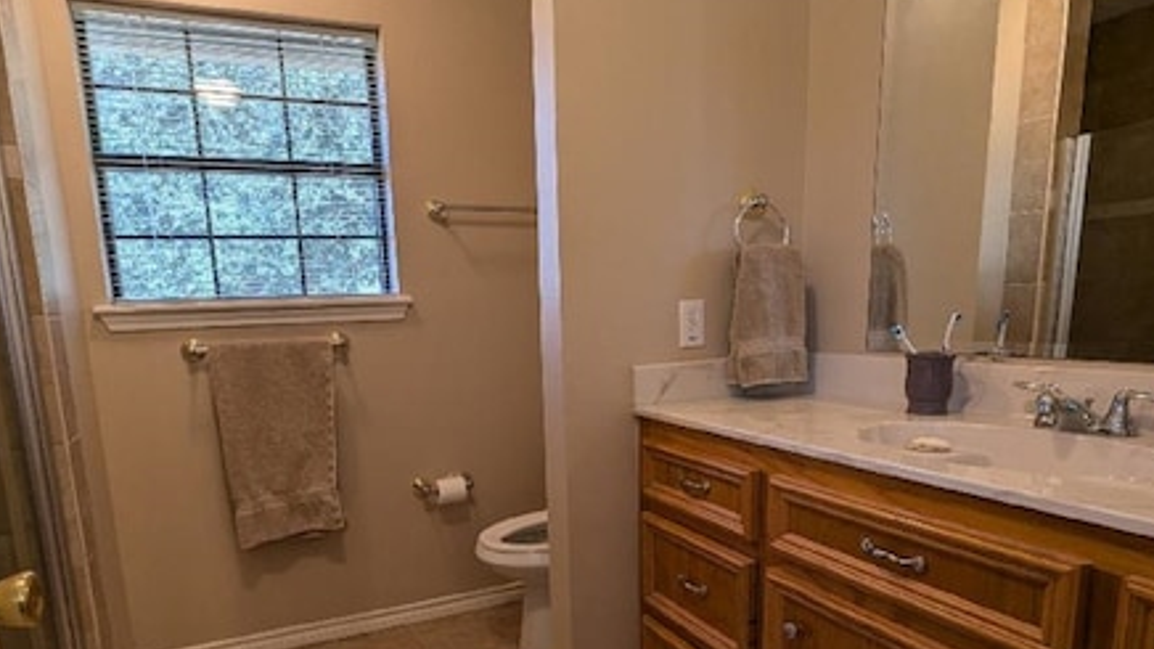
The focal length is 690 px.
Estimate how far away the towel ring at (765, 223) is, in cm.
180.1
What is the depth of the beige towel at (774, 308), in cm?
172.0
